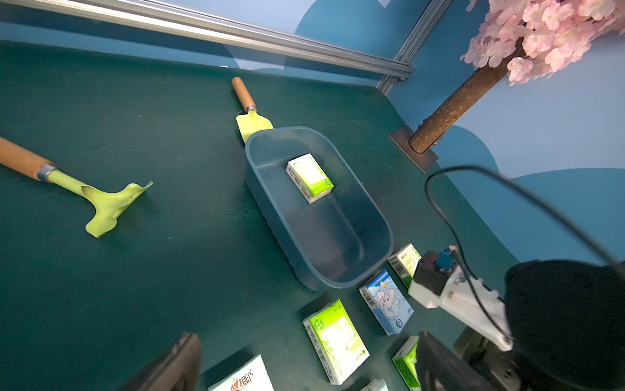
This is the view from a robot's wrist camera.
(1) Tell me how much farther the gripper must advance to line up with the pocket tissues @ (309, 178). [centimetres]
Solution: 27.7 centimetres more.
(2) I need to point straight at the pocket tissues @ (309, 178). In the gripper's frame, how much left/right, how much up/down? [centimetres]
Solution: It's 0.2 centimetres right and 3.1 centimetres down.
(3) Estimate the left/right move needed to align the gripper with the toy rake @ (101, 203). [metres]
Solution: Close to 0.224 metres left.
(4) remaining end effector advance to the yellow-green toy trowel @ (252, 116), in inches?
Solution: About 14.1 inches.
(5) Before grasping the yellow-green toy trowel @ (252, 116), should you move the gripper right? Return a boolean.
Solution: False
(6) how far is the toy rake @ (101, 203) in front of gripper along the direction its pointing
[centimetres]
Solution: 15.2 centimetres in the pointing direction.
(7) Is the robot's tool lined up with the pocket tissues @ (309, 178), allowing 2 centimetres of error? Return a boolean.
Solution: False
